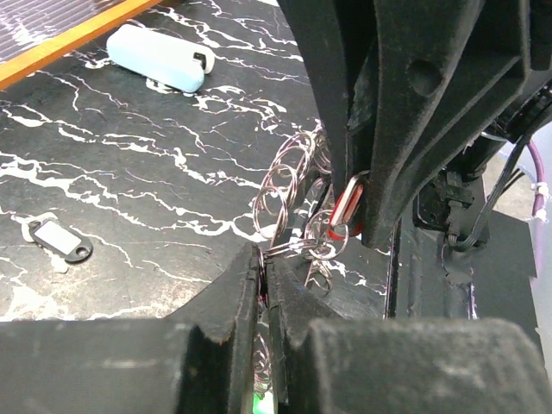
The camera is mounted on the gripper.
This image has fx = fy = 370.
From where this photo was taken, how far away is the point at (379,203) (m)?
~0.124 m.
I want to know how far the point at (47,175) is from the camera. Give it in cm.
~29.7 cm.
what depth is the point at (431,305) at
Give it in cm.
~29.7 cm.
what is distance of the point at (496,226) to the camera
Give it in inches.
~14.1 in.
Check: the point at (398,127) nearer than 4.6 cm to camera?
No.
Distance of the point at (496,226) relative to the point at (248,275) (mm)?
~333 mm.
